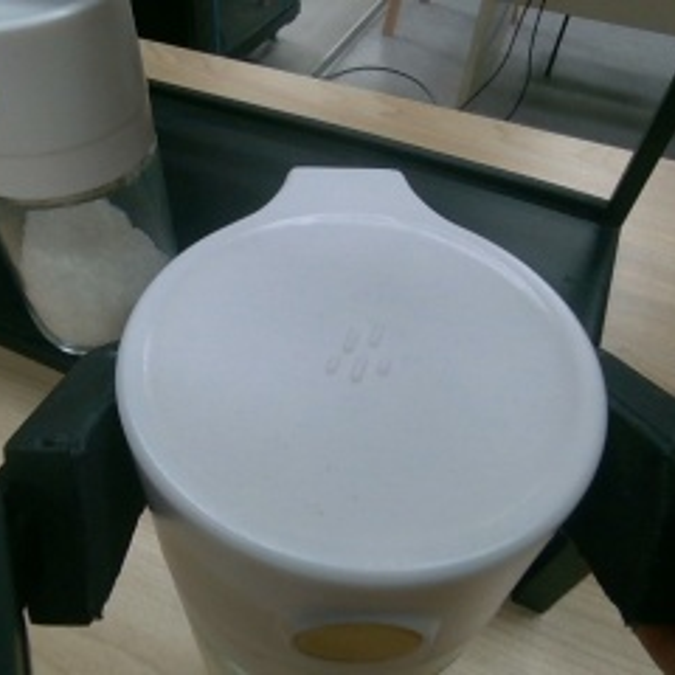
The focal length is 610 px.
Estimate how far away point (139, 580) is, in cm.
19.5
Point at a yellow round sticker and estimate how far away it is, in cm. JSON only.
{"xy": [358, 642], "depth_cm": 7.0}
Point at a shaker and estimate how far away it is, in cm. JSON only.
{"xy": [43, 156], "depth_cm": 16.3}
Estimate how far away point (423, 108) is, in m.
0.396
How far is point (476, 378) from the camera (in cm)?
7.4
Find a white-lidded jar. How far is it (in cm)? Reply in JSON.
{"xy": [364, 423], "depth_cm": 7.0}
